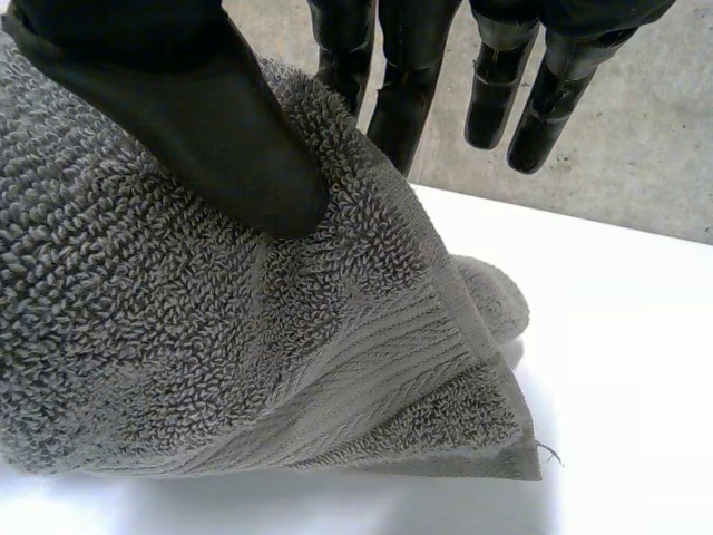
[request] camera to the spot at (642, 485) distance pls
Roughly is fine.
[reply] 10 in.
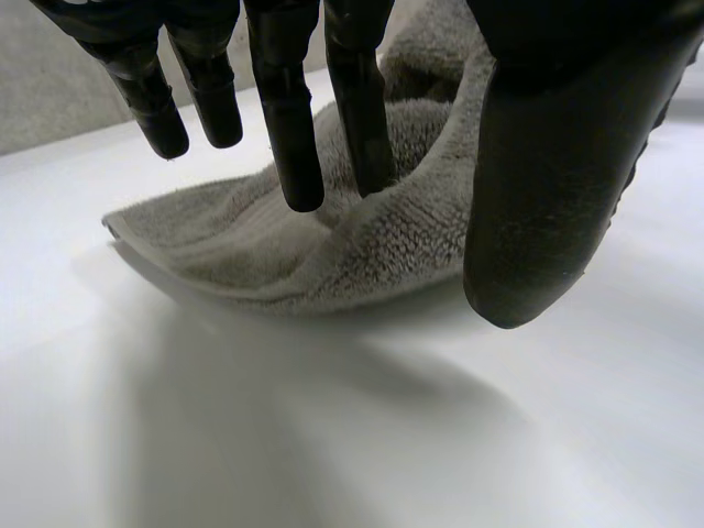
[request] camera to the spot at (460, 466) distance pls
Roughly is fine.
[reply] 6 in.
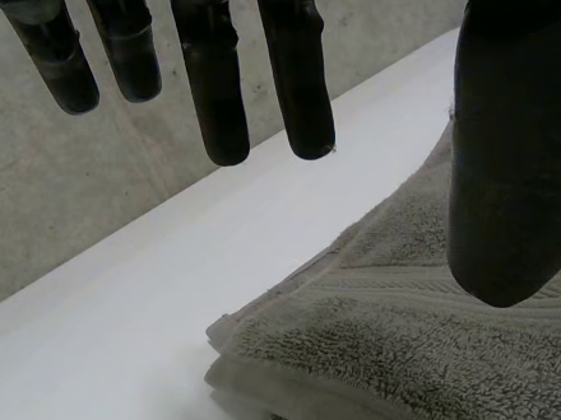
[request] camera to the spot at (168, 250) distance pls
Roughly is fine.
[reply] 22 in.
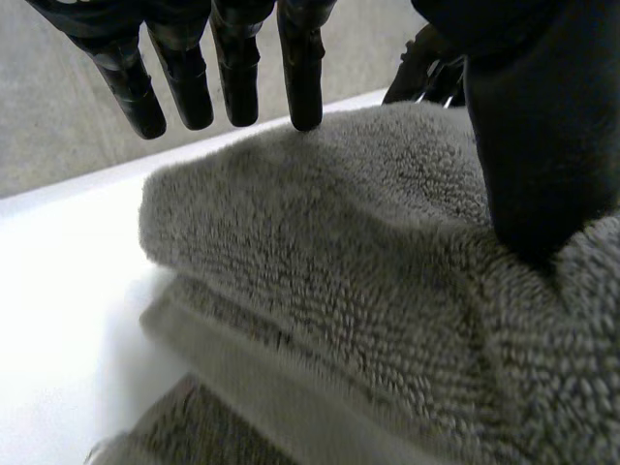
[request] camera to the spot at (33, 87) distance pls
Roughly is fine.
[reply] 21 in.
